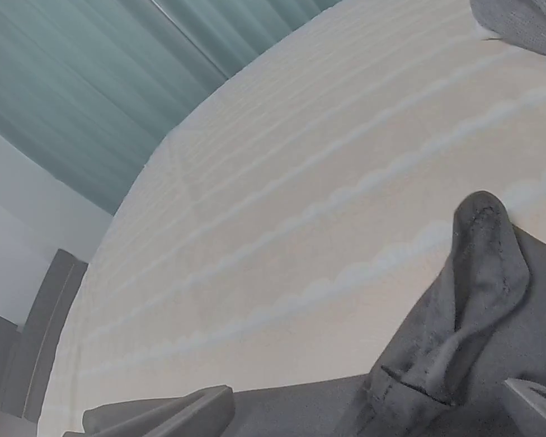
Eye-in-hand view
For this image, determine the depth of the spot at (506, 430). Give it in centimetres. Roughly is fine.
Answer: 7 cm
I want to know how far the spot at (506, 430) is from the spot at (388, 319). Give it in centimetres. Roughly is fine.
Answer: 8 cm
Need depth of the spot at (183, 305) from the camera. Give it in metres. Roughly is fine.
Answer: 0.32 m
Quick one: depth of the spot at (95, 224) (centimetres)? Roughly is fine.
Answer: 239 cm
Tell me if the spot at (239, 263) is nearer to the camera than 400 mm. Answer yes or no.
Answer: yes
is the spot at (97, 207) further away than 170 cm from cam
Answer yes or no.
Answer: yes
